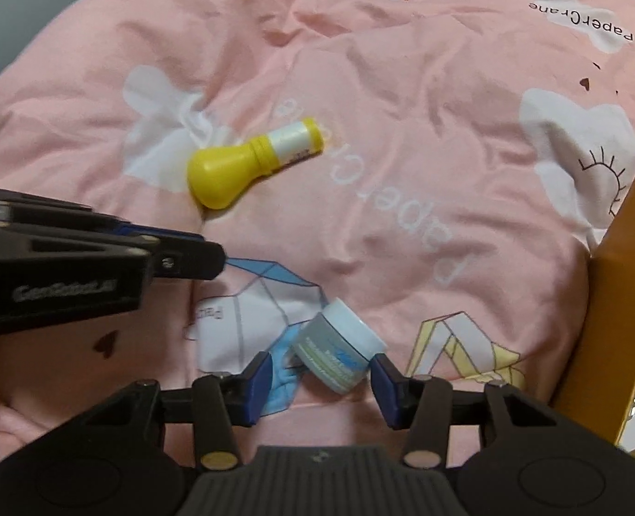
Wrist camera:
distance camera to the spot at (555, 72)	201 mm
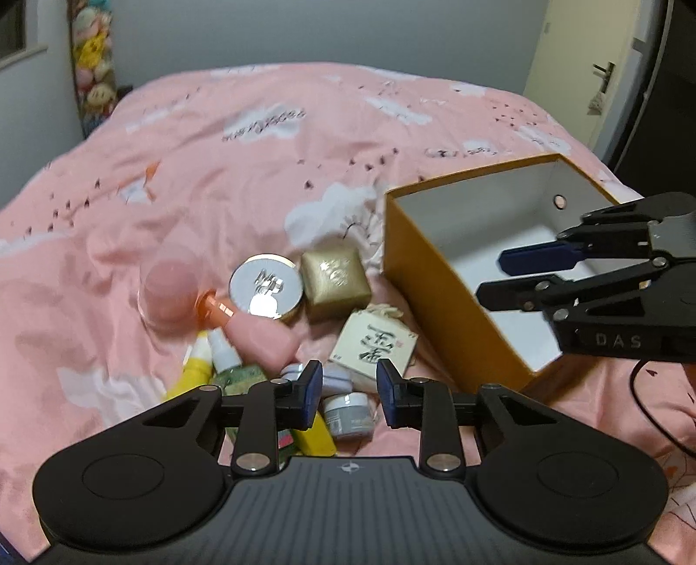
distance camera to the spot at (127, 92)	1388 mm
